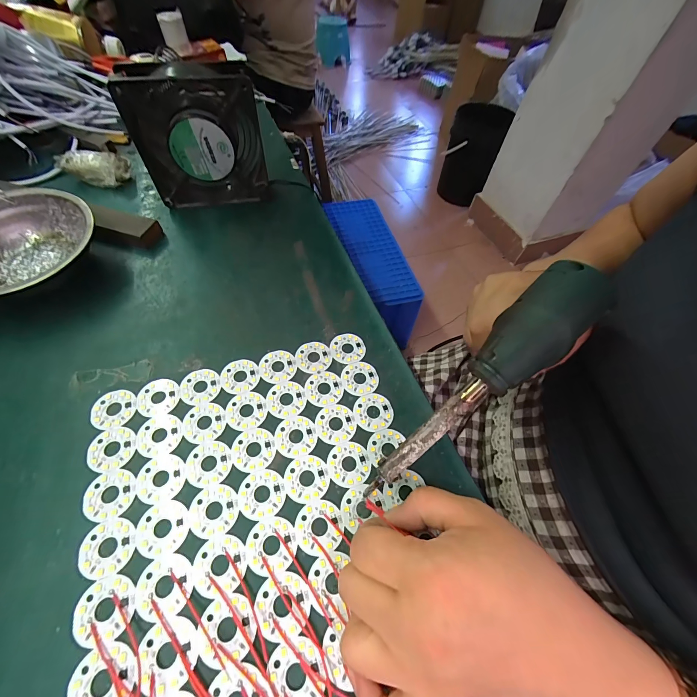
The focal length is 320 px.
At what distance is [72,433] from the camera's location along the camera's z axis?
22.6cm

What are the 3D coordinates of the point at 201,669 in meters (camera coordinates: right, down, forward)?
(-0.077, 0.168, 0.165)

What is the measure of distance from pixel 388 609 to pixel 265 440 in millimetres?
127

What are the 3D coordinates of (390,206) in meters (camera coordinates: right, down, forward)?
(0.235, -0.799, 1.780)

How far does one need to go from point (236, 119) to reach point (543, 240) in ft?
4.929

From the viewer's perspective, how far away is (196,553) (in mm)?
191

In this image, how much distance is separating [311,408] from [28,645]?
19.5 cm

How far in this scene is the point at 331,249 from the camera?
0.344 metres

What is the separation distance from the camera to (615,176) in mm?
1206

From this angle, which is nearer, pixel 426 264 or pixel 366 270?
pixel 366 270

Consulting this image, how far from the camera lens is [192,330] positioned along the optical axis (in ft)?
0.910

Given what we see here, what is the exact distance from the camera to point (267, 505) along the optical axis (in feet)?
0.682

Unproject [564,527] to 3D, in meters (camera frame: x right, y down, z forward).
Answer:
(0.173, 0.144, 0.253)

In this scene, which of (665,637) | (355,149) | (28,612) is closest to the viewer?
(28,612)

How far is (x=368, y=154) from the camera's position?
6.483ft

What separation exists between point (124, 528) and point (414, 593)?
177 mm

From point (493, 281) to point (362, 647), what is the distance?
242 millimetres

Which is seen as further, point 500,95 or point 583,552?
point 500,95

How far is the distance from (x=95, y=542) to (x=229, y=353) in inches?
5.75

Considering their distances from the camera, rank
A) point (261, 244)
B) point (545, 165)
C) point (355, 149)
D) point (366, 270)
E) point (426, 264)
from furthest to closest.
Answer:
point (355, 149)
point (426, 264)
point (545, 165)
point (366, 270)
point (261, 244)

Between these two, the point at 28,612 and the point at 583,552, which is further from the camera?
the point at 583,552

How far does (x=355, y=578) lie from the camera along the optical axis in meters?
0.163

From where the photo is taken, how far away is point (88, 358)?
0.257 meters
